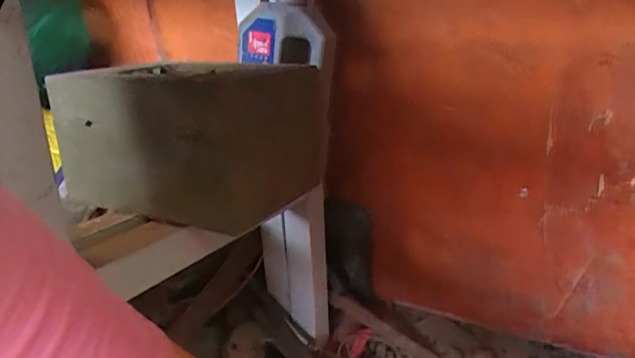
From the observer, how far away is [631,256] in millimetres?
565

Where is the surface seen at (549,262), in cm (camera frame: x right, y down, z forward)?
(28.8, 10.4, 61.5)

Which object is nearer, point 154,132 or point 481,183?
point 154,132

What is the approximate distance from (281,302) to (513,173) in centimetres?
35.4

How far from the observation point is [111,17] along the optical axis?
83.2cm

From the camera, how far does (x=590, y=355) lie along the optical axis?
0.65 meters

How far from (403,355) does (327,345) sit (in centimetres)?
10.6

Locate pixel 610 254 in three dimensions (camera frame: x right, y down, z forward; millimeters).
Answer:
(339, 87, 575)

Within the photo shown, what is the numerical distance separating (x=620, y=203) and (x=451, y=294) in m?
0.26

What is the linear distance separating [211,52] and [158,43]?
124mm

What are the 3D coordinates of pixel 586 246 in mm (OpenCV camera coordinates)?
(318, 80, 585)

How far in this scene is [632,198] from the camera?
541mm

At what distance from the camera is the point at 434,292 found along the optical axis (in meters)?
0.74

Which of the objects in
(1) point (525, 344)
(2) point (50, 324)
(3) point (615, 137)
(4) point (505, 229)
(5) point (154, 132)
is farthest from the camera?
(1) point (525, 344)

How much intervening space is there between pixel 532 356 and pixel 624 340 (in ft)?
0.37

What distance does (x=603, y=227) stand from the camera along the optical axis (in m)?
0.56

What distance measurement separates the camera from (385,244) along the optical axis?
2.428 ft

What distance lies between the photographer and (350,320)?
718mm

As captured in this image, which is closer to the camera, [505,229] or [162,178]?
[162,178]

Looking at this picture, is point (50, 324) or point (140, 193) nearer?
point (50, 324)

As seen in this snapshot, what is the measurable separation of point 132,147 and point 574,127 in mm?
455

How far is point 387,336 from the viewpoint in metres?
0.70

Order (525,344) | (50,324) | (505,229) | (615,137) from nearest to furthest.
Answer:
(50,324) < (615,137) < (505,229) < (525,344)
